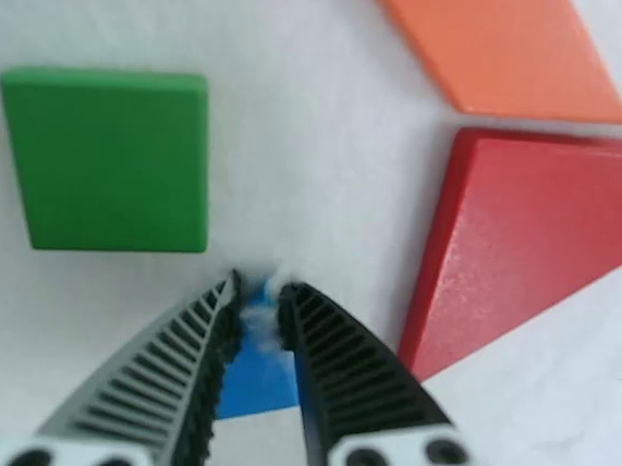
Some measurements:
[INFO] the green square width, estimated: 0.038 m
